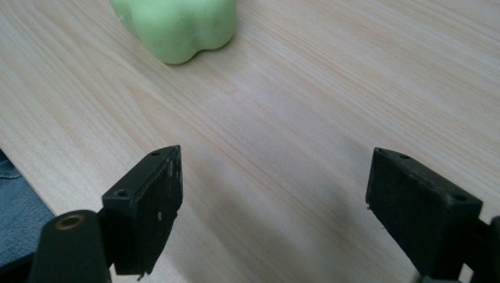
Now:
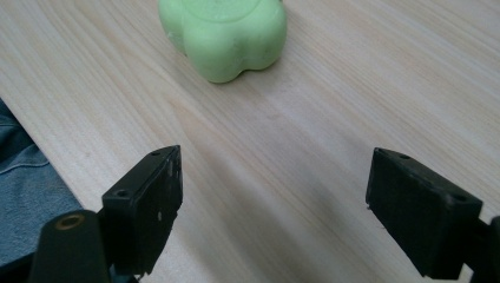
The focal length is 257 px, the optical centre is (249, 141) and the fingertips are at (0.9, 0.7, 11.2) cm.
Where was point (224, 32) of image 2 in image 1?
[168, 4]
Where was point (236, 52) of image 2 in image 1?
[184, 27]
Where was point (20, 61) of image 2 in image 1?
out of view
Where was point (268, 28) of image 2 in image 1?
[213, 1]
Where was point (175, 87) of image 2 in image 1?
[133, 73]
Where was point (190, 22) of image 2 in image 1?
[136, 0]
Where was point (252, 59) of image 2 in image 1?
[203, 35]
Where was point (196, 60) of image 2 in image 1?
[146, 39]
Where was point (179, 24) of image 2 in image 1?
[127, 3]
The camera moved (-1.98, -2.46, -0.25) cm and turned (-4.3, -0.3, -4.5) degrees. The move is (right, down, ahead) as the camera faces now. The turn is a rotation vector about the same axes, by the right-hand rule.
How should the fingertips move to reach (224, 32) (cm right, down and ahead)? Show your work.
Match in image 1: (168, 4)
Lens distortion: small
Corrected for the turn = (168, 4) rotated by (4.3, 0.3, 4.5) degrees = (178, -28)
Disparity in y = -28 − 32 = -60 px
Pixels from centre = -28 − 141 = -169 px
Depth = (focal length × move down − pixels from centre × move ahead) ÷ disparity = (257 × (-2.46) − (-169) × (-0.25)) ÷ (-60) = (-632.22 − 42.25) ÷ (-60) = -674.47 ÷ (-60) = 11.2 cm
Right of the camera = (x − centre x) × depth ÷ focal length = (224 − 249) × 11.2 ÷ 257 = -1.1 cm
Down from the camera = (y − centre y) × depth ÷ focal length = (32 − 141) × 11.2 ÷ 257 = -4.8 cm
Offset = (right, down, depth) − fingertips = (-1.1, -4.8, 11.2) − (0.9, 0.7, 11.2) = (-2.0, -5.5, 0.0) cm
Would the fingertips close on that exact spot? no
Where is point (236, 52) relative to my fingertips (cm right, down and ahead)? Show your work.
Match in image 1: (184, 27)
Lens distortion: small
Corrected for the turn = (184, 27) rotated by (4.3, 0.3, 4.5) degrees = (193, -2)
Disparity in y = -2 − 52 = -54 px
Pixels from centre = -2 − 141 = -143 px
Depth = (focal length × move down − pixels from centre × move ahead) ÷ disparity = (257 × (-2.46) − (-143) × (-0.25)) ÷ (-54) = (-632.22 − 35.75) ÷ (-54) = -667.97 ÷ (-54) = 12.4 cm
Right of the camera = (x − centre x) × depth ÷ focal length = (236 − 249) × 12.4 ÷ 257 = -0.6 cm
Down from the camera = (y − centre y) × depth ÷ focal length = (52 − 141) × 12.4 ÷ 257 = -4.3 cm
Offset = (right, down, depth) − fingertips = (-0.6, -4.3, 12.4) − (0.9, 0.7, 11.2) = (-1.5, -5.0, 1.2) cm
Would the fingertips close on that exact spot? no
